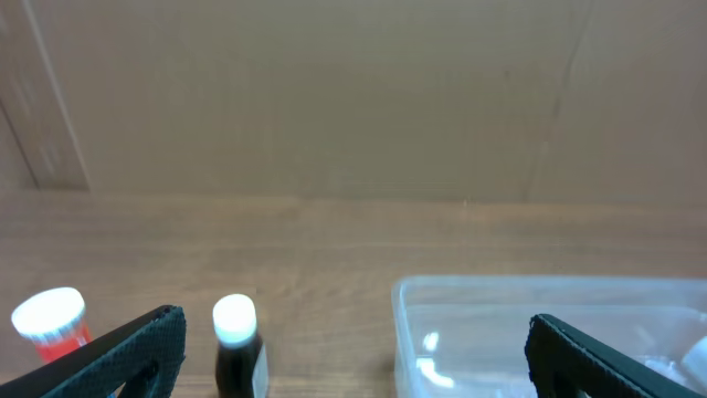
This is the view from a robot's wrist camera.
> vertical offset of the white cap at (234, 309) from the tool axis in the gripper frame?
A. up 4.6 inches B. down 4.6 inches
B. down 4.6 inches
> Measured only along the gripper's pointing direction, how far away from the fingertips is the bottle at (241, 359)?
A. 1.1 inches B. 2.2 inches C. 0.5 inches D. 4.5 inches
D. 4.5 inches
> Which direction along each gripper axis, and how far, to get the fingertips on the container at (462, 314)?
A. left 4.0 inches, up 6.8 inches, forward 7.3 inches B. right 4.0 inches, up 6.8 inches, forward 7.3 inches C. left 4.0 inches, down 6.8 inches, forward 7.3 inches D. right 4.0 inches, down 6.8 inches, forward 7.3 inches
D. right 4.0 inches, down 6.8 inches, forward 7.3 inches
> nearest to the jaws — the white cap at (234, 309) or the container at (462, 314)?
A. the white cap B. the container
A. the white cap
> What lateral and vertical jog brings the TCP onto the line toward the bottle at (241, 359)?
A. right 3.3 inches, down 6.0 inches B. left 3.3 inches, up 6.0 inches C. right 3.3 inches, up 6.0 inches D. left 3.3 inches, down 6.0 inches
D. left 3.3 inches, down 6.0 inches
